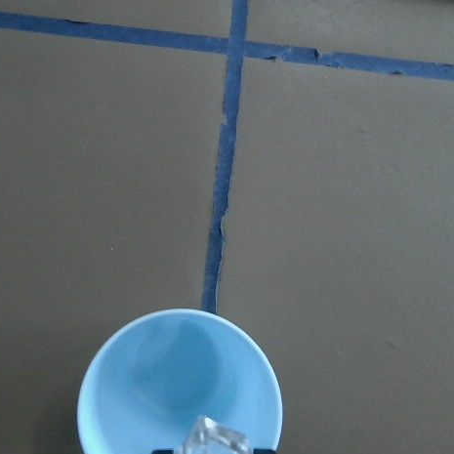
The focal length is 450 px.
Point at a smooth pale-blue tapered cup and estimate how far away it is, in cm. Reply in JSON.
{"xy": [155, 391], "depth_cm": 24.7}
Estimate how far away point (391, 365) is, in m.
0.256
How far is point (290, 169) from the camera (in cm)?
26.2
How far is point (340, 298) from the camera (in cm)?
25.8
